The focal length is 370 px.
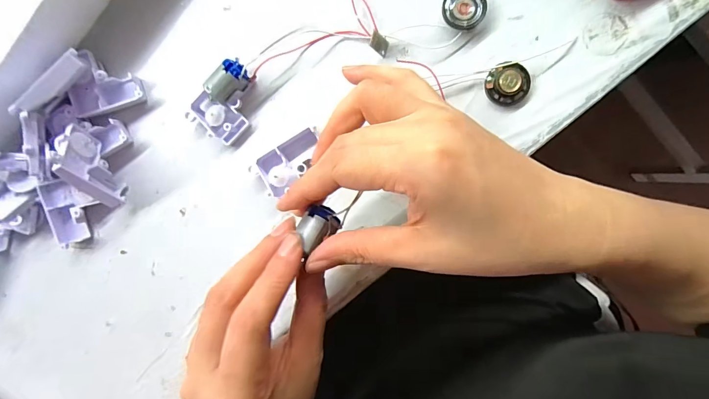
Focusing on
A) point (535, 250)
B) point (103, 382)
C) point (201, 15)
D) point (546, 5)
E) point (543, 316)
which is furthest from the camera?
point (543, 316)

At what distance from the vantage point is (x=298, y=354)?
193 millimetres

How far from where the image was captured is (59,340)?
284mm

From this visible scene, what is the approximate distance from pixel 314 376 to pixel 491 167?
0.470 ft

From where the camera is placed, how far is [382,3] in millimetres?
236

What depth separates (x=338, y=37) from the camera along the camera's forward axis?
0.792 feet

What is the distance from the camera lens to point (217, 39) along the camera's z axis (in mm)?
250

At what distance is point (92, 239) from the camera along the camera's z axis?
0.889 ft

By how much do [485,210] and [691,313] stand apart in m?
0.186

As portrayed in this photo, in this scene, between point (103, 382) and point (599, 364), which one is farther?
point (103, 382)

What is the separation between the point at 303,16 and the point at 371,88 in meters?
0.103

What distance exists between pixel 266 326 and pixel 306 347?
0.038m

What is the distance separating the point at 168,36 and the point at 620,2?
29.0 cm

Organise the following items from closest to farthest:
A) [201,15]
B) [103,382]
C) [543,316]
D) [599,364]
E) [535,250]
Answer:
[535,250] → [599,364] → [201,15] → [103,382] → [543,316]

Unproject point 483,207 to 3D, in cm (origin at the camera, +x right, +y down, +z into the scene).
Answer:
(5.1, 0.3, 14.8)

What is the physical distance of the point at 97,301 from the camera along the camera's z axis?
27.6 cm

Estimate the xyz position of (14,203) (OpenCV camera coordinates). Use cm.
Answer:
(-23.6, 0.3, 25.7)

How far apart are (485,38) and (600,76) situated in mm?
72

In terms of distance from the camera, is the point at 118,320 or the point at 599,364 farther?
the point at 118,320

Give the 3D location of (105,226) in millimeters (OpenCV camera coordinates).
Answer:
(-183, 20, 272)

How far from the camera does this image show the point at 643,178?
0.861 meters

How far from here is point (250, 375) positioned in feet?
0.532

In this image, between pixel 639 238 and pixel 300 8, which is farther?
pixel 300 8
